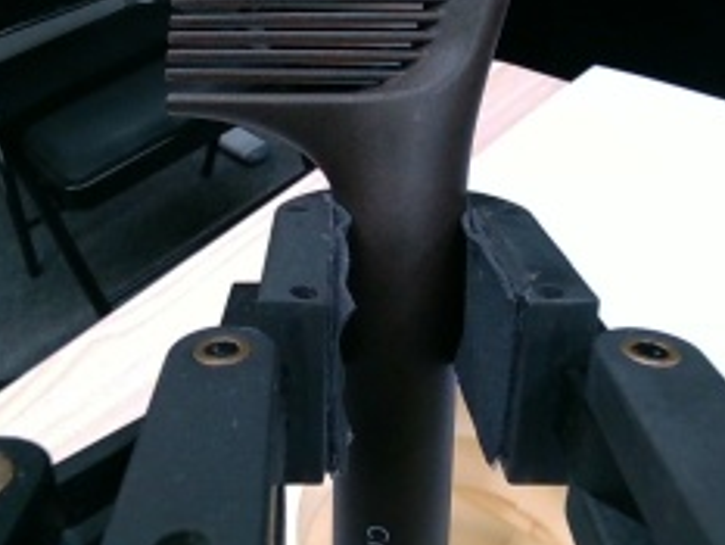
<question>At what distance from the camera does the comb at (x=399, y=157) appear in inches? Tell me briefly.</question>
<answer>Close to 3.8 inches.</answer>
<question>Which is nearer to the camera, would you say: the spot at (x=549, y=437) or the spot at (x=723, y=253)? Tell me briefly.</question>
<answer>That would be the spot at (x=549, y=437).</answer>
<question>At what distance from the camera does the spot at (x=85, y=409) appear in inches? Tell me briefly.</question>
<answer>That's 13.4 inches.</answer>
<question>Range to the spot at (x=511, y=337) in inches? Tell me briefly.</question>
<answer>Roughly 3.2 inches.</answer>
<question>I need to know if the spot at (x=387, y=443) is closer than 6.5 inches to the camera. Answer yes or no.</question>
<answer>Yes.</answer>
